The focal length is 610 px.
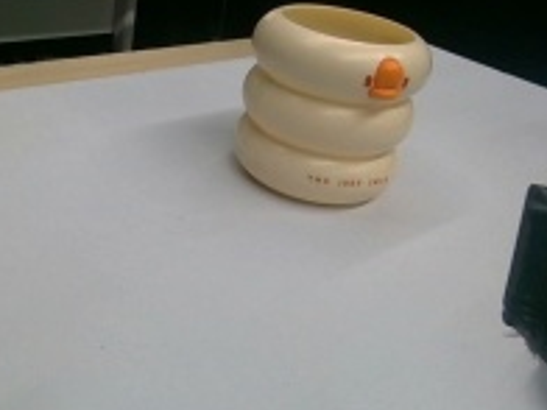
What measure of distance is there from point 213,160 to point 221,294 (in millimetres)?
133

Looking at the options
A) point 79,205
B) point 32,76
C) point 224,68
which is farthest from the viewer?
point 224,68

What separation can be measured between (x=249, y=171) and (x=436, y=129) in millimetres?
212

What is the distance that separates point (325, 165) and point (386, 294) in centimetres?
8.1

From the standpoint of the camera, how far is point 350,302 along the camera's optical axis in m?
0.305

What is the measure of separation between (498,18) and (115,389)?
143.1 cm

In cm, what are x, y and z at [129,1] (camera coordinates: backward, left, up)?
(-184.7, 45.5, 64.9)

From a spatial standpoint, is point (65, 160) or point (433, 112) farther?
point (433, 112)

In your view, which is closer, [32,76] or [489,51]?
[32,76]

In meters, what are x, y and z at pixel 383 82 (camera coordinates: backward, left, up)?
(-0.328, -0.055, 0.064)

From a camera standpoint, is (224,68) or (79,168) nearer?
(79,168)

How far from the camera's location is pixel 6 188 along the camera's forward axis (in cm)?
31.5

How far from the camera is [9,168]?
1.093 ft

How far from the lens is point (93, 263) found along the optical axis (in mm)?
281

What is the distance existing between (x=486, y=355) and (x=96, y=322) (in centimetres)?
17.5

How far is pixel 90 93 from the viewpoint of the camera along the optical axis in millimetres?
445

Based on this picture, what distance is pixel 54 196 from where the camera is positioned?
12.61 inches

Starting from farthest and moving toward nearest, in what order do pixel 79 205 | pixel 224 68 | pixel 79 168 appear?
pixel 224 68, pixel 79 168, pixel 79 205

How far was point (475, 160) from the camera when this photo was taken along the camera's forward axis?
49.0 cm

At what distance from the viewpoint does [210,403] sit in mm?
232

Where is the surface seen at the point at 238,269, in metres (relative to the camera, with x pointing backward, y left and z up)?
(-0.305, 0.018, -0.031)

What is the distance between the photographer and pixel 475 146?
0.512 meters

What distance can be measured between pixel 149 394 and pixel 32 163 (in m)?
0.179
